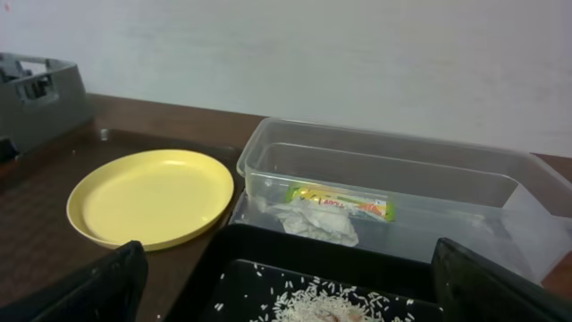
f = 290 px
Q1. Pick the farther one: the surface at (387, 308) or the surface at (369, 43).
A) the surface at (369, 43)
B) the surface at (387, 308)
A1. A) the surface at (369, 43)

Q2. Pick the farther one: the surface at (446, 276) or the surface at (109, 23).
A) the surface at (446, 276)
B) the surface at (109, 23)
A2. B) the surface at (109, 23)

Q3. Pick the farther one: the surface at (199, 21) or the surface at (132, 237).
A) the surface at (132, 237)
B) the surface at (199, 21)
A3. B) the surface at (199, 21)

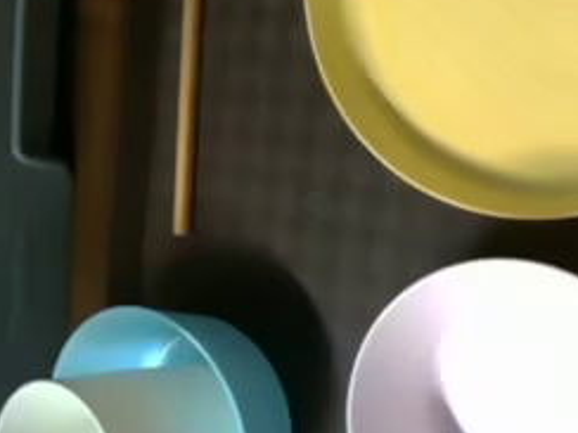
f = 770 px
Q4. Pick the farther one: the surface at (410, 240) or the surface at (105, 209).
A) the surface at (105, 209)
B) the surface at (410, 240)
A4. A) the surface at (105, 209)

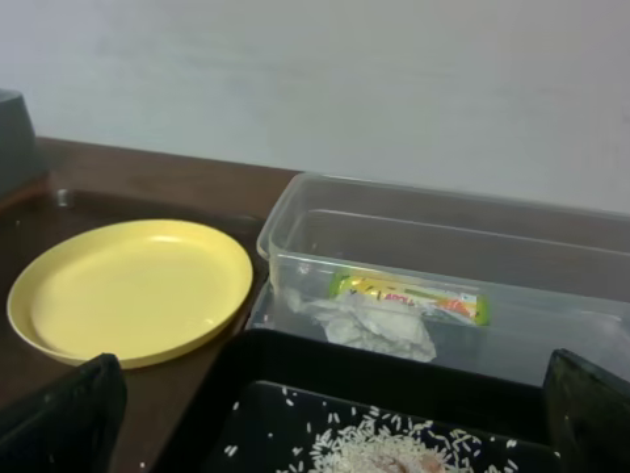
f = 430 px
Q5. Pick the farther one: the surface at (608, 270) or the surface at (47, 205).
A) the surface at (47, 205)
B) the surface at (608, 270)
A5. A) the surface at (47, 205)

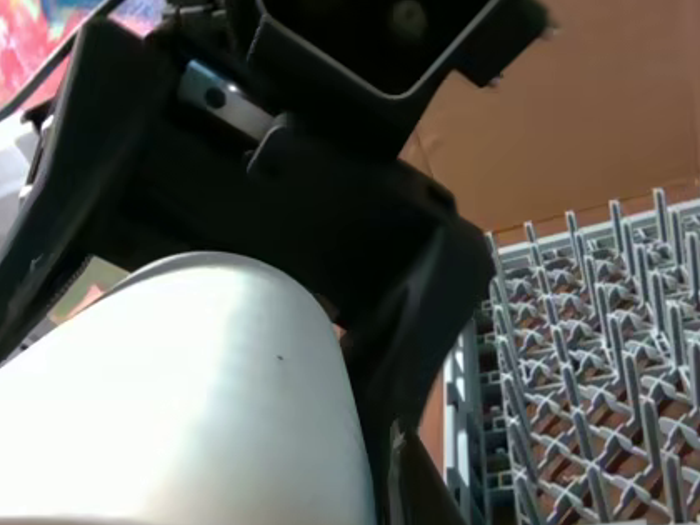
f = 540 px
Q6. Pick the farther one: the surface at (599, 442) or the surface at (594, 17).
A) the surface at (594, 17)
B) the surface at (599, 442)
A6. A) the surface at (594, 17)

